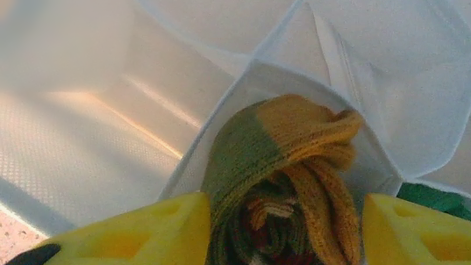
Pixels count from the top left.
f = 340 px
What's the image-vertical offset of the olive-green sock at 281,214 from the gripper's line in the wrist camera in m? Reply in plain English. 0.011 m down.
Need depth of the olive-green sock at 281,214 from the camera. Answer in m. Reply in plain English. 0.106 m or so.
